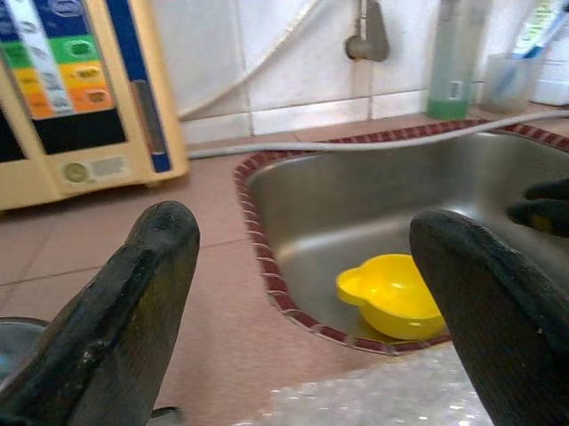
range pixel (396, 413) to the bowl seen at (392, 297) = 0.283m
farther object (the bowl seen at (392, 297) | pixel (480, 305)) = The bowl seen at (392, 297)
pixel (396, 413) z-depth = 0.127m
